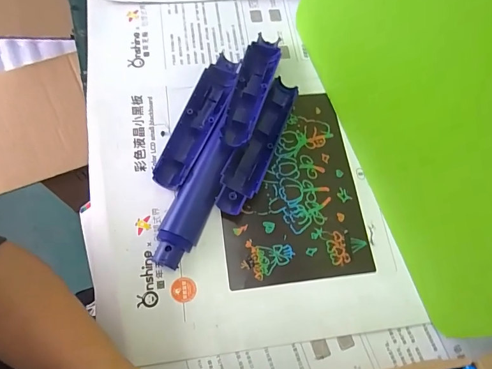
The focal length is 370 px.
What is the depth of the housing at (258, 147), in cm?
38.5
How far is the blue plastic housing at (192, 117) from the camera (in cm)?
39.6
